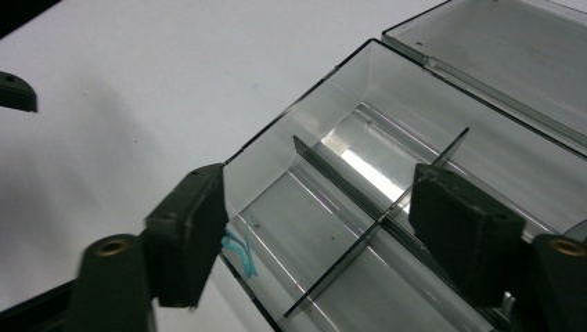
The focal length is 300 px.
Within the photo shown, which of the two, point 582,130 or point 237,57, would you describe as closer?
point 582,130

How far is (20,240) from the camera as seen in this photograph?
0.625 feet

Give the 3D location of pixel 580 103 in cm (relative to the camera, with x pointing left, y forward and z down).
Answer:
(-15.6, 16.2, -3.4)

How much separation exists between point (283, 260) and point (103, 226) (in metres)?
0.116

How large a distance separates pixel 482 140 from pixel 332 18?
13.8 cm

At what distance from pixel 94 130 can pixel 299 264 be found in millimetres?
182

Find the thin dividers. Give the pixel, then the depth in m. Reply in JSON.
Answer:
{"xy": [359, 240], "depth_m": 0.137}

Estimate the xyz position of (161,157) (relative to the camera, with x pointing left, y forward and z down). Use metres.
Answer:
(0.087, 0.199, -0.006)

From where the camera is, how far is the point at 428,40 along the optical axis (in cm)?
20.1

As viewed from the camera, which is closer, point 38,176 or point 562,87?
point 562,87

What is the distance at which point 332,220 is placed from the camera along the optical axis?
0.158 m

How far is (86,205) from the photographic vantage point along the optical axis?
193mm

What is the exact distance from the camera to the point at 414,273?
0.139m

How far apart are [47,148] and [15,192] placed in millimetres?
36

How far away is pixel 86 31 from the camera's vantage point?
0.279m

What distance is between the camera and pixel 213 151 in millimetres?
193

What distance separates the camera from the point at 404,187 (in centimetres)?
15.9

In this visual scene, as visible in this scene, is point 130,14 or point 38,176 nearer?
point 38,176
